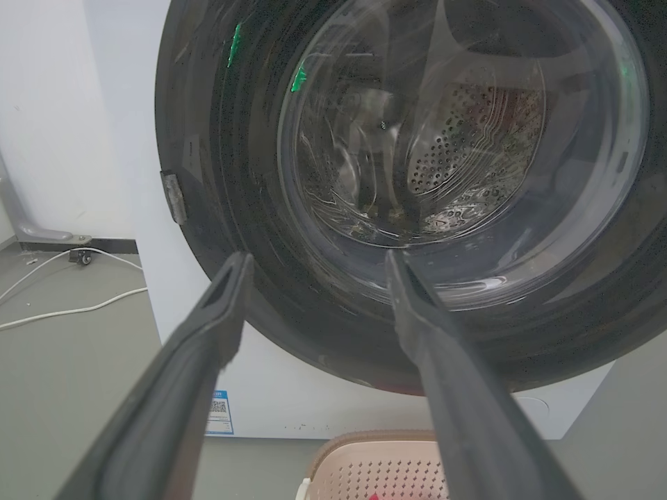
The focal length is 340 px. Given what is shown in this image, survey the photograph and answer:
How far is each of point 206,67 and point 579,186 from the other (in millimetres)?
362

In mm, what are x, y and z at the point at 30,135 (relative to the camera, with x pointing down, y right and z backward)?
(-298, -786, -833)

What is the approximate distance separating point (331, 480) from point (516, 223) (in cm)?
38.4

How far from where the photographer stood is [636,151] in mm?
290

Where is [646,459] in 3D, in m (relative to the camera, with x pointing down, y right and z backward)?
(0.351, 0.522, -0.556)

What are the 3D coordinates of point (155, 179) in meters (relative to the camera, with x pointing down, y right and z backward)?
(-0.065, -0.165, -0.310)

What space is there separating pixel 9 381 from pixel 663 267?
1011 mm

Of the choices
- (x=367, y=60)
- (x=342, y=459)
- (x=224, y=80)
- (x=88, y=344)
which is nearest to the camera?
(x=224, y=80)

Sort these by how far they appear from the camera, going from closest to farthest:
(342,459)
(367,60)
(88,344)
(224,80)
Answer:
(224,80)
(367,60)
(342,459)
(88,344)

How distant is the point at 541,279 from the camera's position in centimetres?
35.9

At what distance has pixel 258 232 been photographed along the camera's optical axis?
0.33m

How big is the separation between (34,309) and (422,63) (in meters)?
0.99

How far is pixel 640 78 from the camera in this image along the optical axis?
0.862 ft

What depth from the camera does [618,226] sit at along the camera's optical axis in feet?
1.03

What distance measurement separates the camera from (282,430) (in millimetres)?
522

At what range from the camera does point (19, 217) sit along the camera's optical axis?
0.93 m

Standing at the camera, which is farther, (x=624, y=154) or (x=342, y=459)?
(x=342, y=459)

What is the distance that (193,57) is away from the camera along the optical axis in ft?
0.79

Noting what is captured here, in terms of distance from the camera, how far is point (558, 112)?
32.8cm

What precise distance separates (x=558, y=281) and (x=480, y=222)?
10.2 centimetres

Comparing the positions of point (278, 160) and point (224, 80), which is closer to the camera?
point (224, 80)

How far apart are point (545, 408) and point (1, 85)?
1324 mm

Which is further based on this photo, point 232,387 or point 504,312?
point 232,387
